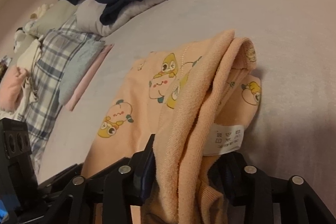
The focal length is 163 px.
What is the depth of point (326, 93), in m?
0.084
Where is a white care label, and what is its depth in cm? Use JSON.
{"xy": [225, 138], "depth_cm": 8.8}
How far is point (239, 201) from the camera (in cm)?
6.3
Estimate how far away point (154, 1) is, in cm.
44.8
